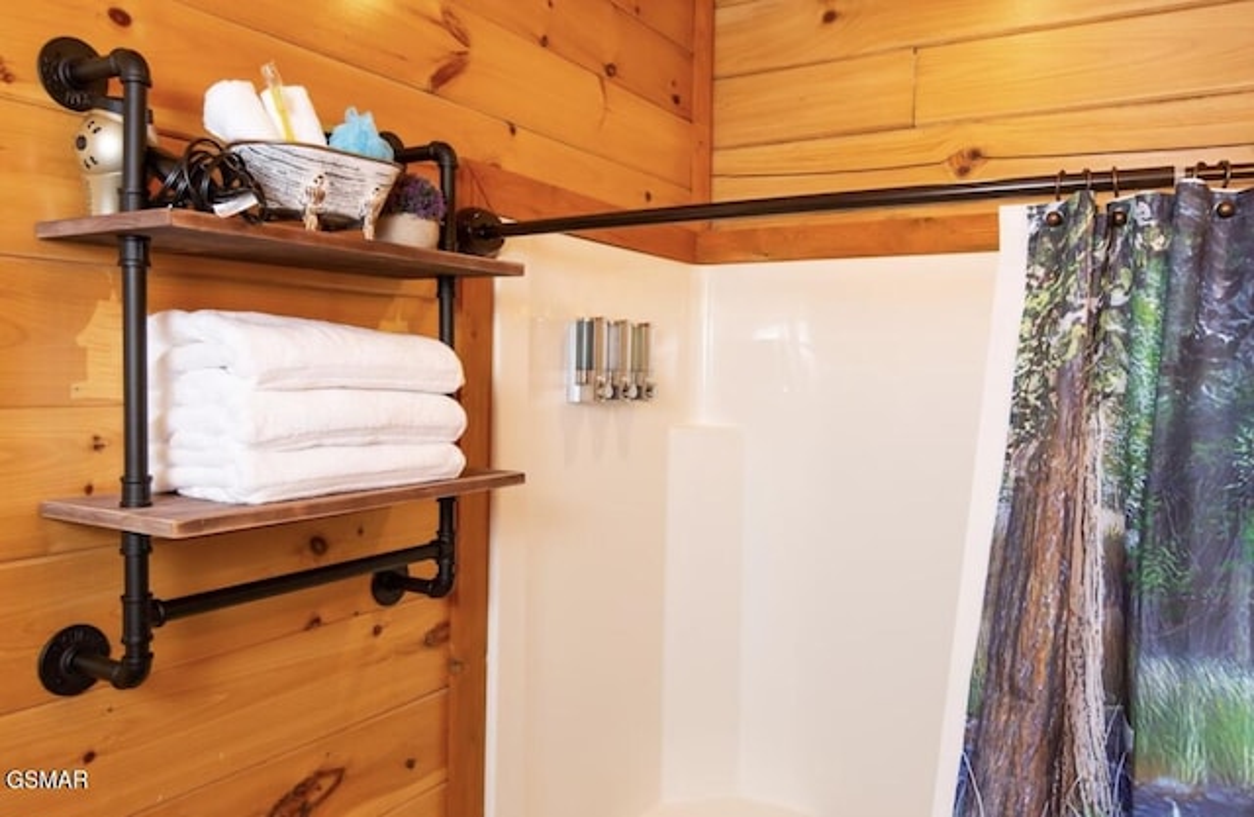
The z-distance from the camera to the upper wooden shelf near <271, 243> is 1.49 m.
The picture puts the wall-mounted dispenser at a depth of 2.40 m.
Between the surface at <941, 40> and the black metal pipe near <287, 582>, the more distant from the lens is the surface at <941, 40>.
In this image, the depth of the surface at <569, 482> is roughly 2.35 m.
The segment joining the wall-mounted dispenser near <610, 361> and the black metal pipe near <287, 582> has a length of 0.91 m.
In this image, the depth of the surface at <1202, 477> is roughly 1.50 m.
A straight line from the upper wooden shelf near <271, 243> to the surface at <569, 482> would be 0.96 m long.
